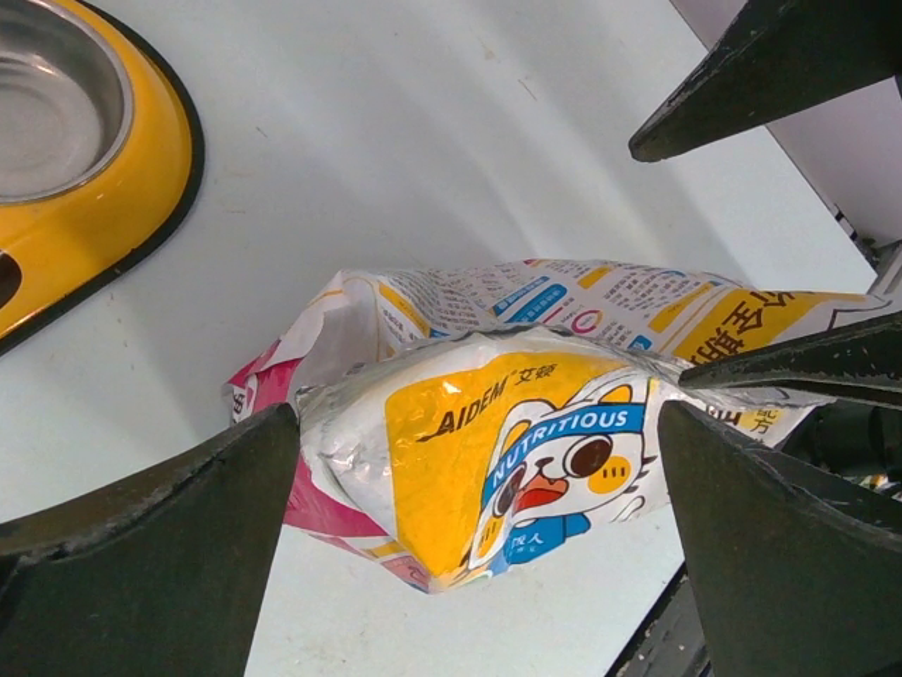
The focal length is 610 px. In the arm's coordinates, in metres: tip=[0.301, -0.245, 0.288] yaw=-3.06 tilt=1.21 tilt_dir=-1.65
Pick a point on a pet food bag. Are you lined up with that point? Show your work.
Pet food bag: pixel (474, 381)
Going straight down, the gripper lands at: (427, 434)
Gap right in the picture ≈ 0.013 m
Gap up in the picture ≈ 0.017 m
Picture right, in the arm's axes = (cos(yaw), sin(yaw)) = (cos(-3.06), sin(-3.06)) = (-0.997, -0.082)
Picture up, in the arm's axes = (-sin(yaw), cos(yaw)) = (0.082, -0.997)
Move = gap right · picture right + gap up · picture up = 0.013 · (-0.997, -0.082) + 0.017 · (0.082, -0.997) = (-0.012, -0.018) m
New position = tip + move = (0.301, -0.245) + (-0.012, -0.018) = (0.289, -0.263) m
Length of the move = √((-0.012)² + (-0.018)²) = 0.022 m
Lined up (within 0.02 m)? 0.022 ≥ 0.02, so no
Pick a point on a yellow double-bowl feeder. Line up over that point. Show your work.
Yellow double-bowl feeder: pixel (47, 133)
Going straight down, the gripper lands at: (427, 434)
Gap right in the picture ≈ -0.186 m
Gap up in the picture ≈ 0.210 m
Picture right, in the arm's axes = (cos(yaw), sin(yaw)) = (cos(-3.06), sin(-3.06)) = (-0.997, -0.082)
Picture up, in the arm's axes = (-sin(yaw), cos(yaw)) = (0.082, -0.997)
Move = gap right · picture right + gap up · picture up = -0.186 · (-0.997, -0.082) + 0.210 · (0.082, -0.997) = (0.203, -0.194) m
New position = tip + move = (0.301, -0.245) + (0.203, -0.194) = (0.504, -0.439) m
Length of the move = √(0.203² + (-0.194)²) = 0.281 m
Lined up to begin with (within 0.02 m)? 0.281 ≥ 0.02, so no
